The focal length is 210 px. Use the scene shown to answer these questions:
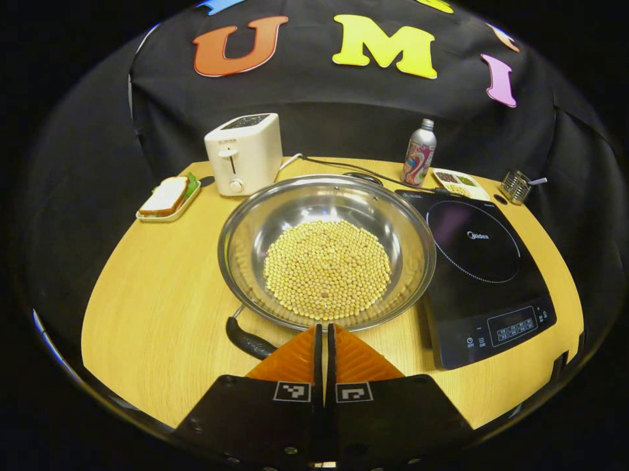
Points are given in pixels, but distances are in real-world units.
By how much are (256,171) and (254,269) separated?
22.3cm

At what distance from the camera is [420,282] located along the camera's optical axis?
0.634ft

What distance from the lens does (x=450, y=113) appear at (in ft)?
1.638

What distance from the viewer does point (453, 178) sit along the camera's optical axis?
0.476m

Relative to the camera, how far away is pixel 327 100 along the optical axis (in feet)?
1.700

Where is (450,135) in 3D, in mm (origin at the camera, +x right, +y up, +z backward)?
(483, 420, -560)

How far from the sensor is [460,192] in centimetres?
42.5

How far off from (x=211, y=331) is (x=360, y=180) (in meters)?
0.323

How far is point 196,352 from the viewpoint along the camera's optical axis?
188 mm

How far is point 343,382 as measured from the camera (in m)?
0.074

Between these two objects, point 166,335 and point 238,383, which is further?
point 166,335

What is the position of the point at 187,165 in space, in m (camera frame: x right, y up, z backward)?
(-0.467, 0.287, -0.624)

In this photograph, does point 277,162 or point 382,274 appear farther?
point 277,162

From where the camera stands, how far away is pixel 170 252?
30.4 cm

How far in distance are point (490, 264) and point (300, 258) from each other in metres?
0.275

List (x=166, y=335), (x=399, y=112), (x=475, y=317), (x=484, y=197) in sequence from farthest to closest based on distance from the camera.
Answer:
(x=399, y=112), (x=484, y=197), (x=166, y=335), (x=475, y=317)

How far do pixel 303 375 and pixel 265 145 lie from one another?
0.404 m

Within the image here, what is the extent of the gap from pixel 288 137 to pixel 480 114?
71.6cm

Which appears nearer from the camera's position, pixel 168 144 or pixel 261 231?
pixel 261 231

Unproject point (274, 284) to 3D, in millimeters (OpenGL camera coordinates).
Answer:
(-52, -70, -255)

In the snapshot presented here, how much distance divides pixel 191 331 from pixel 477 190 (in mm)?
694

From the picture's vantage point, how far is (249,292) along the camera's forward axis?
214mm

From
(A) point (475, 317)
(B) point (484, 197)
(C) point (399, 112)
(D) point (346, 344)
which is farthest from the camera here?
(C) point (399, 112)
